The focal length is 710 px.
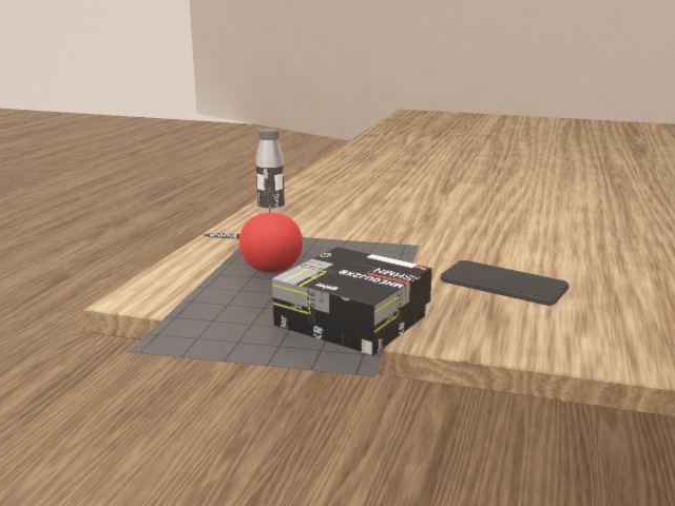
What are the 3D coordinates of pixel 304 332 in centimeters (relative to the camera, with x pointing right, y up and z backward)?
(-3.3, -8.0, -72.1)

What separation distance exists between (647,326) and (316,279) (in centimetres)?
35.2

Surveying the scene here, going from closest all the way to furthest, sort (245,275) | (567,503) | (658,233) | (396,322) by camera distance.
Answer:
(396,322) → (245,275) → (658,233) → (567,503)

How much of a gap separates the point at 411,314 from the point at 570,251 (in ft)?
1.113

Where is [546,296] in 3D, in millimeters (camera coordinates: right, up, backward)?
(236, -49, -793)

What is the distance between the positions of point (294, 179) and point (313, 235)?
33.6 centimetres

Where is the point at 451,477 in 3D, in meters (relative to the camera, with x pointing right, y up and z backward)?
(0.244, -0.478, -1.506)

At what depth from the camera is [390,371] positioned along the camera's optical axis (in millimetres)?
698

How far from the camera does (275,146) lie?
3.544 feet

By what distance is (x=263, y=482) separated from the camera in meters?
1.498

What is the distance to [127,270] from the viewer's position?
2.658m

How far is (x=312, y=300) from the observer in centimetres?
70.2

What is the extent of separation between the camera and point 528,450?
159.1cm

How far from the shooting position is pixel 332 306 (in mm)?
690

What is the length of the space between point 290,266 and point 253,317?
0.133 metres

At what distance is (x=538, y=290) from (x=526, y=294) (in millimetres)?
20

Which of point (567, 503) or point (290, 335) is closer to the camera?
point (290, 335)

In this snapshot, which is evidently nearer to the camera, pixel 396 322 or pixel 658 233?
pixel 396 322

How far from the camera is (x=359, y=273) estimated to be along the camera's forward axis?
736 millimetres

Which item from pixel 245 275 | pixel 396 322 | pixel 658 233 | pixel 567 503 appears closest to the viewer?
pixel 396 322

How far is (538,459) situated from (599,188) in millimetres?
640

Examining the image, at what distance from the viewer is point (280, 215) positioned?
2.856ft

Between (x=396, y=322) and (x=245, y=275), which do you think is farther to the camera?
(x=245, y=275)
